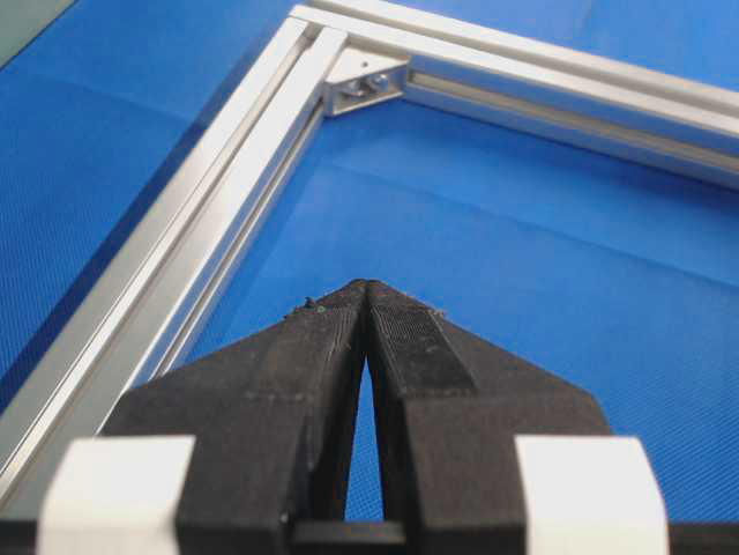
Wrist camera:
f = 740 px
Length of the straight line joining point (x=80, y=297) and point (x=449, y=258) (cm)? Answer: Looks like 13.6 cm.
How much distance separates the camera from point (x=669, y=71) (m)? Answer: Its depth is about 0.367 m.
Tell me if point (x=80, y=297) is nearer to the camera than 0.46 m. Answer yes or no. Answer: yes
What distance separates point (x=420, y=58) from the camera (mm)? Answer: About 316 mm from the camera.
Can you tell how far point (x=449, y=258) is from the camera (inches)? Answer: The depth is 11.0 in.
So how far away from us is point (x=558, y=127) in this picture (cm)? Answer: The depth is 31.4 cm.
